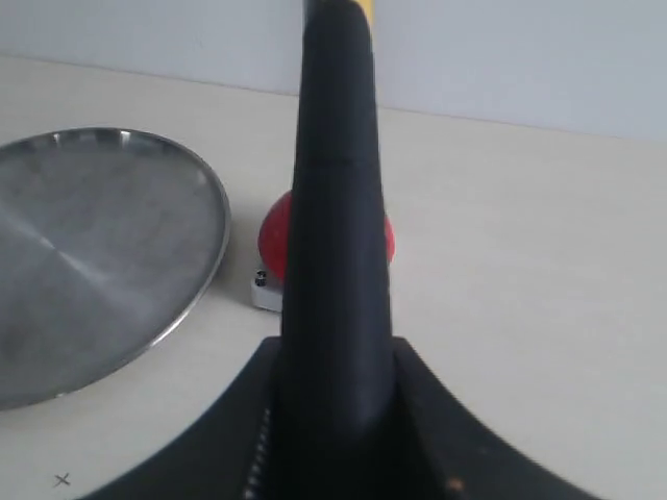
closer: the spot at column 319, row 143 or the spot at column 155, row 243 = spot at column 319, row 143
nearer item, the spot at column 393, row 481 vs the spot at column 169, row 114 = spot at column 393, row 481
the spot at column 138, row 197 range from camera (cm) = 42.4
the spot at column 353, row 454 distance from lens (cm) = 7.3
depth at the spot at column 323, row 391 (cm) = 8.3
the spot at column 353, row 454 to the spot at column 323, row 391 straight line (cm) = 1.2
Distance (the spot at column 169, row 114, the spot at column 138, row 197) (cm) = 12.0
